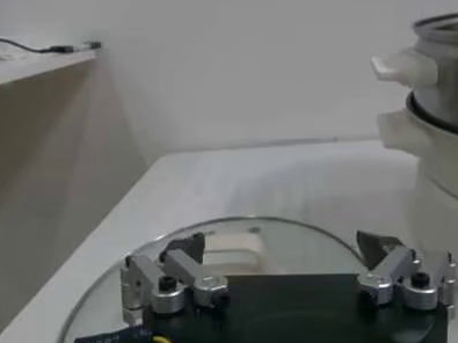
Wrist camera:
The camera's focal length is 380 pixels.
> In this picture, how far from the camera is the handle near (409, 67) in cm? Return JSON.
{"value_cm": 30.4}
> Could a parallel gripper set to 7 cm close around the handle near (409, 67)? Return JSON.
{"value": true}
